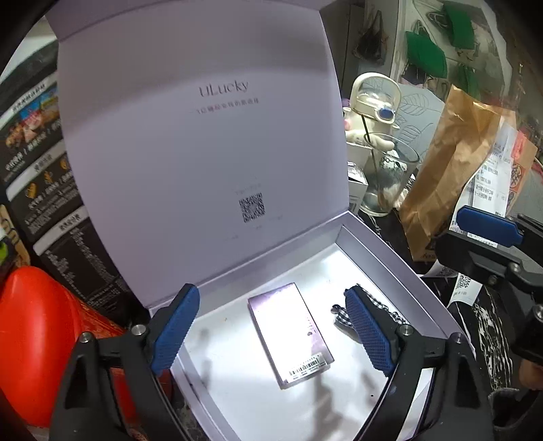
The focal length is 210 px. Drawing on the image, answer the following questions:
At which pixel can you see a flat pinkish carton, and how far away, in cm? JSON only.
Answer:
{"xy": [288, 334], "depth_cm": 16.9}

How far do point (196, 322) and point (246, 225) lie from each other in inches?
4.51

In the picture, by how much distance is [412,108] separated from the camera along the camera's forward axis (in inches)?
17.83

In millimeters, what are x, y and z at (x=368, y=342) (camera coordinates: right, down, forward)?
(45, 52, 78)

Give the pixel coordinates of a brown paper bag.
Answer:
(451,163)

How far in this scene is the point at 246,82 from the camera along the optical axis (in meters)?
0.117

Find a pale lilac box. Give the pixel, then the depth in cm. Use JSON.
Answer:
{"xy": [390, 258], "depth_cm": 18.7}

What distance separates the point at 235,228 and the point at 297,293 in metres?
0.091

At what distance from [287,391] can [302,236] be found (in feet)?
0.485

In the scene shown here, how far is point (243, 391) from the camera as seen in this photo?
0.472 ft

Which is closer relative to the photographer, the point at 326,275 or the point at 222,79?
the point at 222,79

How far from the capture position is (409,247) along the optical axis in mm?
258

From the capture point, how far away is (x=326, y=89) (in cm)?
14.9

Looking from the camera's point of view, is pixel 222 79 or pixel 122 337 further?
pixel 222 79

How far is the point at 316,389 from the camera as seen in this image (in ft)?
0.475

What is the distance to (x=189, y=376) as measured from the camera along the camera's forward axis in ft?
0.419

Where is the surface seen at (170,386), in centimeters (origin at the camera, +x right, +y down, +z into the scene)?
(-9.2, 14.4, 13.4)

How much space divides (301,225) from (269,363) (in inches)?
5.22

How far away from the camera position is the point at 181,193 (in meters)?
0.124
